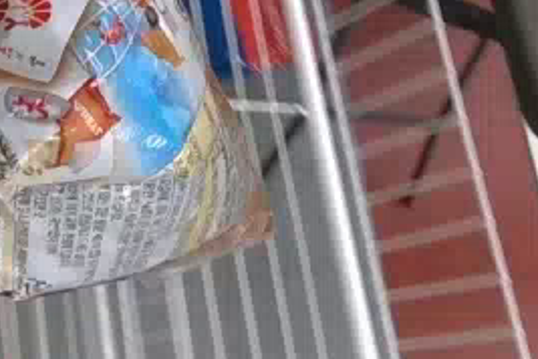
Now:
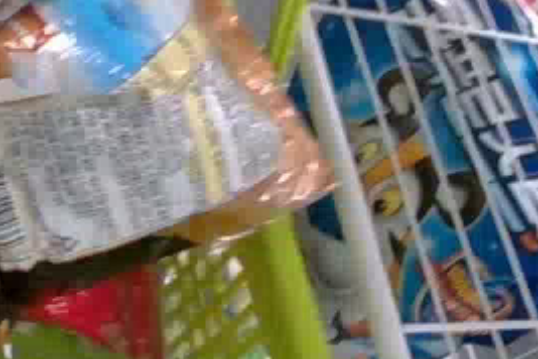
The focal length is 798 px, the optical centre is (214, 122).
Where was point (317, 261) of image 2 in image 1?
out of view
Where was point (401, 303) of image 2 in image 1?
hidden
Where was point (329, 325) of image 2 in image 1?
out of view
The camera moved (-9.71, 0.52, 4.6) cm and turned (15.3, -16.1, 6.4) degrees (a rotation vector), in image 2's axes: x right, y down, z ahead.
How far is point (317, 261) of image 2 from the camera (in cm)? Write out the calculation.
Match in image 1: out of view, so can't triangulate
Depth by eye ~ 53.5 cm
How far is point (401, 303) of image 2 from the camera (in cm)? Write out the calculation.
Match in image 1: hidden, so can't triangulate
Depth by eye ~ 49.0 cm
